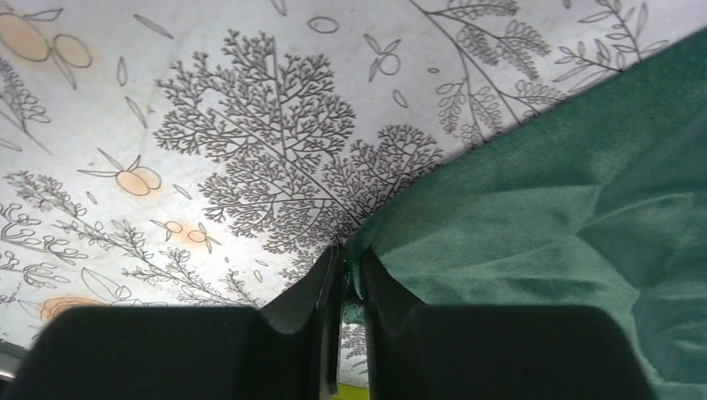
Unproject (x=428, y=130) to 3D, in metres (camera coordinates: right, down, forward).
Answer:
(0.023, -0.023, 0.111)

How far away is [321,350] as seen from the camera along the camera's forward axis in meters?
0.07

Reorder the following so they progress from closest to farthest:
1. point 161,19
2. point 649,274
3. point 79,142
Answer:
point 161,19, point 79,142, point 649,274

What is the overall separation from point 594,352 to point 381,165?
0.303ft

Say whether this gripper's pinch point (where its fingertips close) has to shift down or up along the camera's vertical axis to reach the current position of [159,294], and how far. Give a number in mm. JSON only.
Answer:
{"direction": "down", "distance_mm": 24}

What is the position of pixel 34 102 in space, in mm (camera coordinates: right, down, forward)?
(-91, -29, 100)

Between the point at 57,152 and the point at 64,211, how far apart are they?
2.8 centimetres

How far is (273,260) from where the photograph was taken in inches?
5.97

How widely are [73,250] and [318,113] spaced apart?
118 millimetres

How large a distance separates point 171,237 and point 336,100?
0.09 m

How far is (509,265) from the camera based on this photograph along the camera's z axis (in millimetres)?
153

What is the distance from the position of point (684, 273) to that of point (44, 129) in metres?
0.26

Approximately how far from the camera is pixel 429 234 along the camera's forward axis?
0.14 m

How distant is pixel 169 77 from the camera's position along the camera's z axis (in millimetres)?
97

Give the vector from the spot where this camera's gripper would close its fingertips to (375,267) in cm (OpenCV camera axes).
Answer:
(0.9, 0.1, -3.6)

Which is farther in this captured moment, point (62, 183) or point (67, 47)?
point (62, 183)

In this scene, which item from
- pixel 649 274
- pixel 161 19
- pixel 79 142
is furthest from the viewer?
pixel 649 274

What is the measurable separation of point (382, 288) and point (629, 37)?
9.3 centimetres

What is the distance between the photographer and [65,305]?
169 millimetres

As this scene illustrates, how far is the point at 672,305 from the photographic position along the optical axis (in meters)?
0.18

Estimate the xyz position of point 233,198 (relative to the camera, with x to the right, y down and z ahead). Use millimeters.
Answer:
(-43, -2, 127)

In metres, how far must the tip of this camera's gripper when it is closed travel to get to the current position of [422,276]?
0.04

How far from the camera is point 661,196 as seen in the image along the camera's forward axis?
0.428 ft

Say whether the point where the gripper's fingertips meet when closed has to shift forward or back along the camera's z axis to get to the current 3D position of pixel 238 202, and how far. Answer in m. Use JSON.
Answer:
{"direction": "back", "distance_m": 0.021}

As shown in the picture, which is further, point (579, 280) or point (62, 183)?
point (579, 280)

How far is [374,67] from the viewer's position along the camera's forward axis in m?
0.10

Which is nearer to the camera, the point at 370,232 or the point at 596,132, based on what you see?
the point at 596,132
